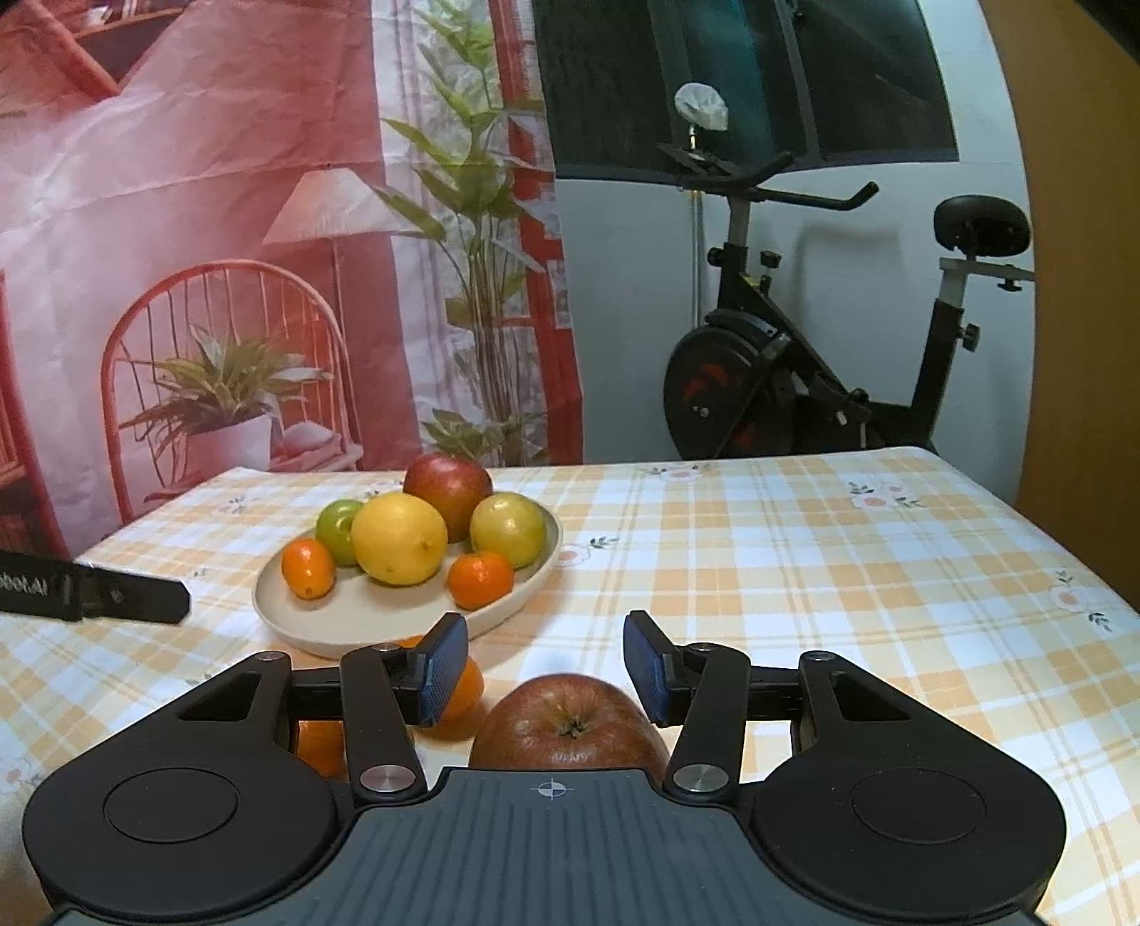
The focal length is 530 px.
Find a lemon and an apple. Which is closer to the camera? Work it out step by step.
Lemon: pixel (397, 532), depth ≈ 29.6 cm
Apple: pixel (556, 721), depth ≈ 13.6 cm
Comparison: 13.6 < 29.6
Answer: apple
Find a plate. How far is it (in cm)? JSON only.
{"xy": [362, 612], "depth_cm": 29.7}
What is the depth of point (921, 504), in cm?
33.4
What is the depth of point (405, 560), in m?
0.296
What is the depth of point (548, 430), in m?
1.107
